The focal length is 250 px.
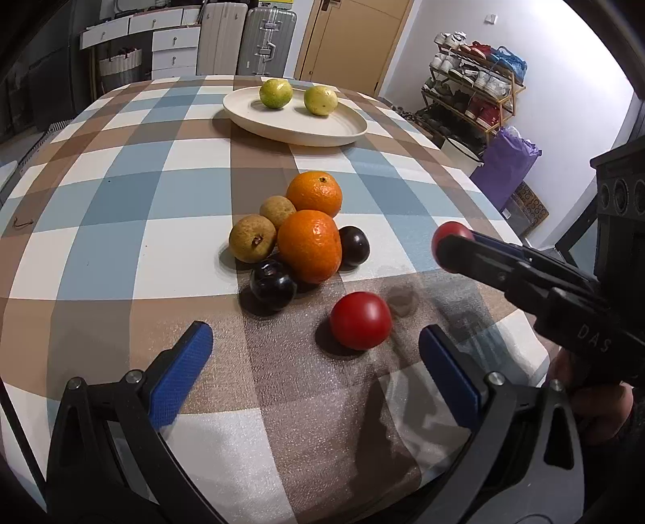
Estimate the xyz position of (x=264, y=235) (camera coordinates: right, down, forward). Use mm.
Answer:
(-33, -11, 156)

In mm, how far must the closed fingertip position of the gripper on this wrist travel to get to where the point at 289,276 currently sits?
28

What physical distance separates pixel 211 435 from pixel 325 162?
0.29 m

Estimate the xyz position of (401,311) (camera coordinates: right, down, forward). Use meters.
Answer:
(0.064, 0.044, 0.176)

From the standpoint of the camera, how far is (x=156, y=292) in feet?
0.45

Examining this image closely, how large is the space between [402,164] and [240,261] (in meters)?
0.29

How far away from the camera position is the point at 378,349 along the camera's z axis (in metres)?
0.15

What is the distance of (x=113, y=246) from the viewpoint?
0.14 m

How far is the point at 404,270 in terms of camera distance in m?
0.20

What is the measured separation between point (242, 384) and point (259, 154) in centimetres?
23.8

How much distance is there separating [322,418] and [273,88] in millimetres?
419

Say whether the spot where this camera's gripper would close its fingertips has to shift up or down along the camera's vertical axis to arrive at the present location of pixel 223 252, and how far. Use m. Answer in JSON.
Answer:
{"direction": "up", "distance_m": 0.035}

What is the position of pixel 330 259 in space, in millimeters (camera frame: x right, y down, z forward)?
(9, 4, 150)

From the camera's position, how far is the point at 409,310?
0.18m

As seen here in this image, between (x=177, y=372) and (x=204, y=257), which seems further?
(x=204, y=257)

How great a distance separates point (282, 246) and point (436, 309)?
13.5 centimetres

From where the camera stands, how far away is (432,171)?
37.3cm

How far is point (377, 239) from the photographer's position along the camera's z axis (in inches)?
8.73

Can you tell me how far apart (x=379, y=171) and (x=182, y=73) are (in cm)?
208.9

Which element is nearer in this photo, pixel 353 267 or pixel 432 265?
pixel 353 267

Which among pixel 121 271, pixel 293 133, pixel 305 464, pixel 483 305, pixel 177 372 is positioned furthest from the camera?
pixel 293 133

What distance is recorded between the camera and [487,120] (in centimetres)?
120.2

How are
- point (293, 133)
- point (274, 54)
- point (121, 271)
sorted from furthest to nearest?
point (274, 54) → point (293, 133) → point (121, 271)

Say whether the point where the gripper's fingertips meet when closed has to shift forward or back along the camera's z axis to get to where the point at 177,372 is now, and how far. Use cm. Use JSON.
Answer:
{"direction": "back", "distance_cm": 5.7}

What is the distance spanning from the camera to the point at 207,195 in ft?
0.67

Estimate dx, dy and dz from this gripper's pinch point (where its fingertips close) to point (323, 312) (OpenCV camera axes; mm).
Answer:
(5, 5, 30)

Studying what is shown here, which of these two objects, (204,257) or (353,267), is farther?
(353,267)
